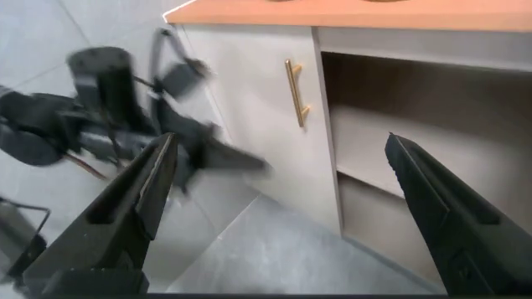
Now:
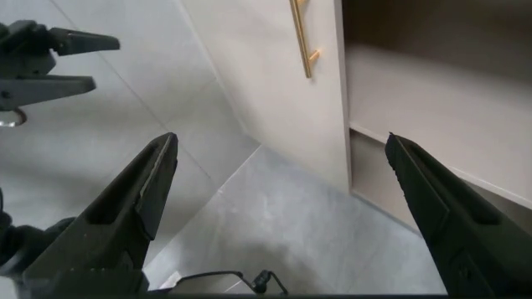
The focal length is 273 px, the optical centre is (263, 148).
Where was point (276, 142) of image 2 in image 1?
[273, 189]
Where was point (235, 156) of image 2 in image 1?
[236, 203]
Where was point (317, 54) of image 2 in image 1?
[307, 109]
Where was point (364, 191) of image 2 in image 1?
[355, 233]
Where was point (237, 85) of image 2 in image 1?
[241, 136]
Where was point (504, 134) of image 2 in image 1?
[459, 173]
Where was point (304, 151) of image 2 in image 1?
[299, 195]
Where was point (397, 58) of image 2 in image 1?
[373, 116]
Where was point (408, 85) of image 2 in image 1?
[383, 136]
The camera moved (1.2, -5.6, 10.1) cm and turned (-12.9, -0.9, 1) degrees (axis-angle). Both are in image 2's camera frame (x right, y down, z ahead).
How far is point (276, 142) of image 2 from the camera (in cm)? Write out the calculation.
In image 1: (273, 189)
Lens distortion: small
Without the rotation = (273, 189) rotated by (12.9, 0.9, -1) degrees = (277, 127)
Parallax in y = 127 − 142 = -15 px
Pixels from centre = 127 − 148 = -21 px
Depth = (focal length × move down − pixels from centre × move ahead) / parallax = (273 × (-5.6) − (-21) × 10.1) / (-15) = (-1528.8 − (-212.1)) / (-15) = -1316.7 / (-15) = 87.8 cm
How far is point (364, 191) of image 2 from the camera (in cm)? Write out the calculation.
In image 1: (355, 233)
Lens distortion: small
Without the rotation = (355, 233) rotated by (12.9, 0.9, -1) degrees = (357, 168)
Parallax in y = 168 − 191 = -23 px
Pixels from centre = 168 − 148 = 20 px
Depth = (focal length × move down − pixels from centre × move ahead) / parallax = (273 × (-5.6) − 20 × 10.1) / (-23) = (-1528.8 − 202) / (-23) = -1730.8 / (-23) = 75.3 cm
